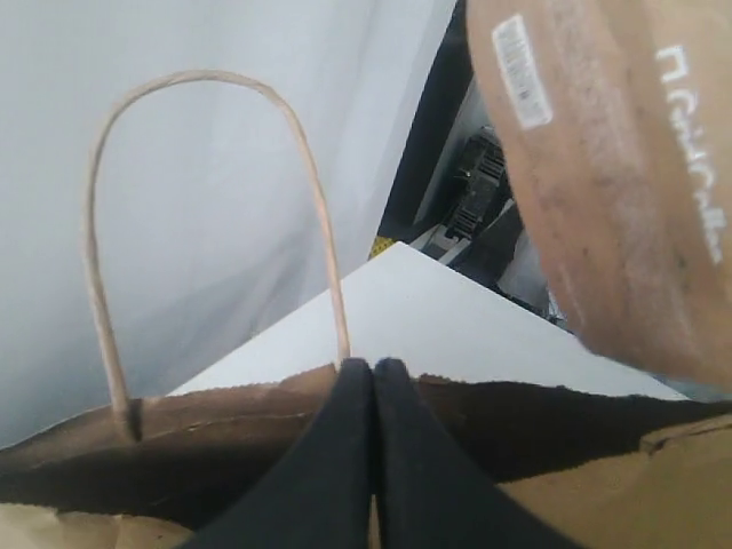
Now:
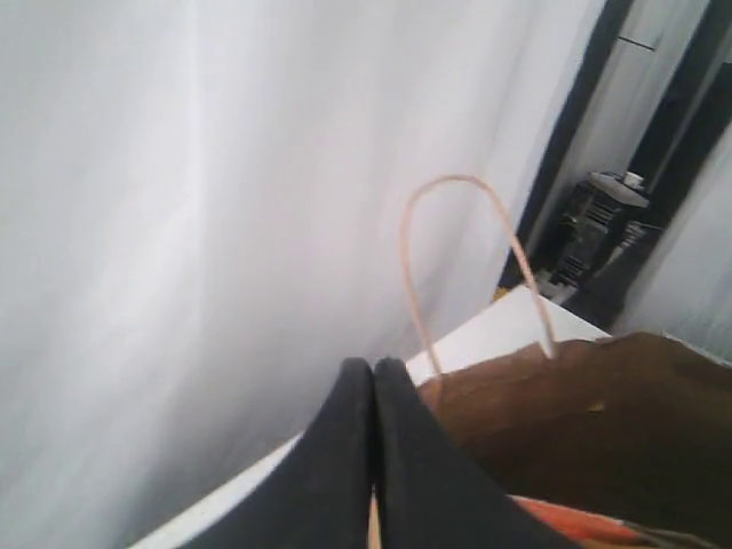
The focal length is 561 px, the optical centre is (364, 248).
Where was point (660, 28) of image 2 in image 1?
out of view
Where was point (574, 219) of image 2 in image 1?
[468, 172]
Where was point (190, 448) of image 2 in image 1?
out of view
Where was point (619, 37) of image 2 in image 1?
out of view
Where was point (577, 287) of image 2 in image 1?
[470, 240]
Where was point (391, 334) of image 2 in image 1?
[250, 299]
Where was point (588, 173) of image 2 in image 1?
[481, 127]
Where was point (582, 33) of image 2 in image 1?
out of view
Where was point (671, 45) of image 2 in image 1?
out of view
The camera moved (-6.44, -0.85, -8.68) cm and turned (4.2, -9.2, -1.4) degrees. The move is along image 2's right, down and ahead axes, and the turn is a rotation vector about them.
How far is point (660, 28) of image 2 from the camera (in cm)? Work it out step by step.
In image 1: out of view, so can't triangulate
Estimated depth ≈ 228.9 cm
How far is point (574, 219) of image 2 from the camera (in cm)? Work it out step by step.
In image 1: (468, 172)
Lens distortion: small
Without the rotation = (468, 172) rotated by (-4.2, 9.2, 1.4) degrees = (565, 215)
Disparity in x = 565 - 574 = -9 px, too small to triangulate
Estimated depth ≈ 242.3 cm
